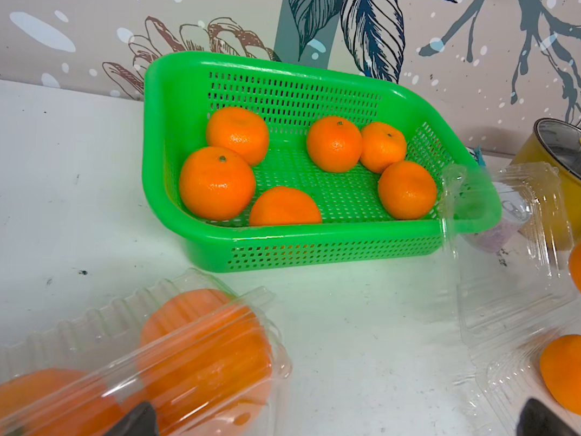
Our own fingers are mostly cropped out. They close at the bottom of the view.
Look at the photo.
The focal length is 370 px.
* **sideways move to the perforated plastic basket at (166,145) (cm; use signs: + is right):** -15.0
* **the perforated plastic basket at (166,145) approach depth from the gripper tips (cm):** 25.3
